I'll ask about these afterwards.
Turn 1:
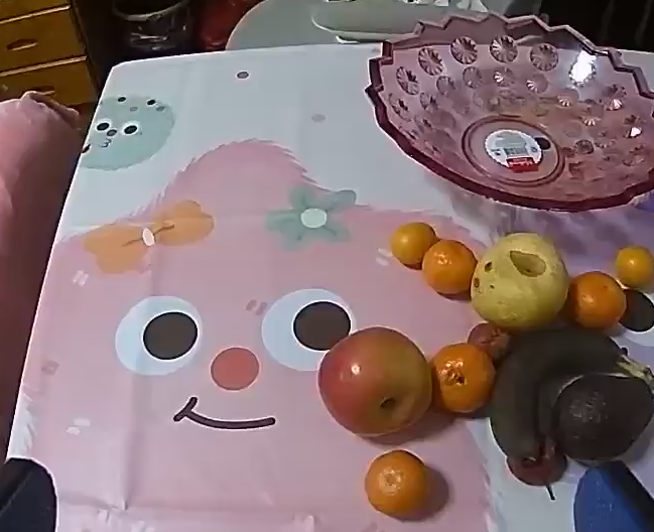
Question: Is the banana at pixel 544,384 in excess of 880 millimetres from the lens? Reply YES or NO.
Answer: NO.

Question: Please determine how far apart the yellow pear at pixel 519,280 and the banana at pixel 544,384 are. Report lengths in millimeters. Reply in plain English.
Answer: 70 millimetres

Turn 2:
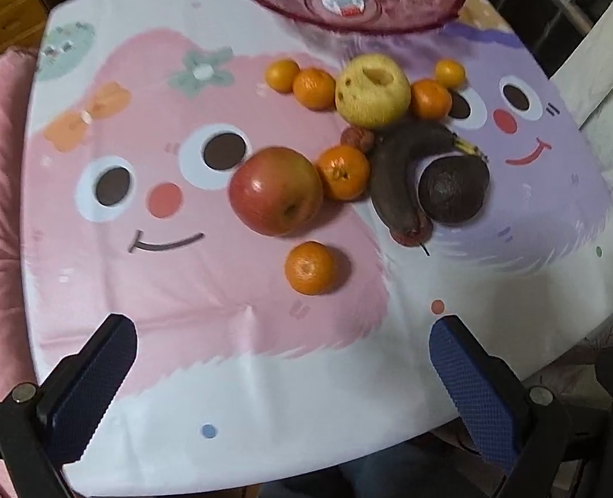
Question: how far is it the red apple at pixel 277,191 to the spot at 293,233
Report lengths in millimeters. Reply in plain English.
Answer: Straight line: 61 millimetres.

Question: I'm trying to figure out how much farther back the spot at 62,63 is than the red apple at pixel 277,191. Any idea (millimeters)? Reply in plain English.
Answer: My estimate is 90 millimetres.

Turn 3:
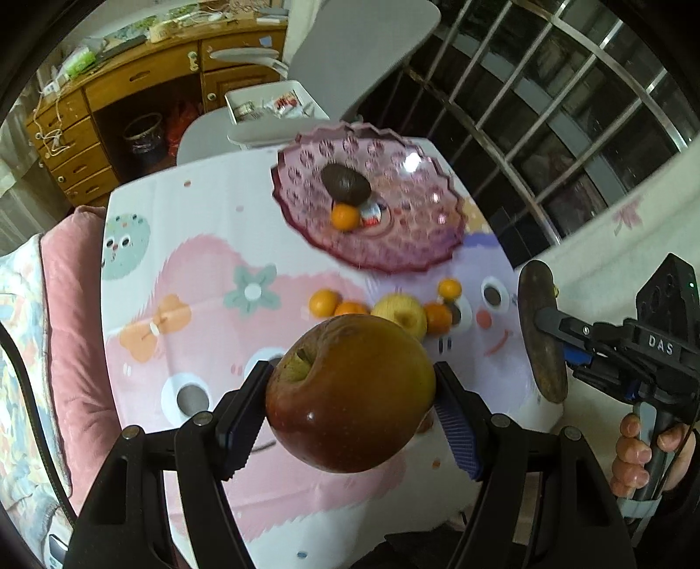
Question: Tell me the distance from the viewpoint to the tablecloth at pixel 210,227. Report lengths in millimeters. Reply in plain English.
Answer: Estimated at 328 millimetres.

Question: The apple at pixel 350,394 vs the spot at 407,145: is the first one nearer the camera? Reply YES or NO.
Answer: YES.

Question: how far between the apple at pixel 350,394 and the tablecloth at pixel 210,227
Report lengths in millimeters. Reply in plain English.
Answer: They're about 340 millimetres apart.

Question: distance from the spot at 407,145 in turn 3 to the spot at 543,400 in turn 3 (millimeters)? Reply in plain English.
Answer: It comes to 501 millimetres.

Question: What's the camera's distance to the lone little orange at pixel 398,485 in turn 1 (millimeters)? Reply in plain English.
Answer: That's 343 millimetres.

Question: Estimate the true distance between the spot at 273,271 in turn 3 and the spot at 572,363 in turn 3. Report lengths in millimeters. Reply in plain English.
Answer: About 337 millimetres apart.

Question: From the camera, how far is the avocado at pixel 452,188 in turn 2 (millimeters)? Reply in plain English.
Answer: Roughly 261 millimetres from the viewpoint.

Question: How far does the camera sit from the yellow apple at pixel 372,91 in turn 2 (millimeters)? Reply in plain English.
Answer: Approximately 265 millimetres.

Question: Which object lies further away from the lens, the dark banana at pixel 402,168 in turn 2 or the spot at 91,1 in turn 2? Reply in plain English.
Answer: The spot at 91,1 in turn 2 is the more distant one.

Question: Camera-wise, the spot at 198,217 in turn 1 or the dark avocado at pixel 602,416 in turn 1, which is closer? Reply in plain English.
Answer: That would be the dark avocado at pixel 602,416 in turn 1.

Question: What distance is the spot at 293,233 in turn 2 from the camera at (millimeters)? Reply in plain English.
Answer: Somewhere near 292 millimetres.

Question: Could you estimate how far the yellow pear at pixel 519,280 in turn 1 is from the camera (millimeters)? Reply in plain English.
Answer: 396 millimetres or so.

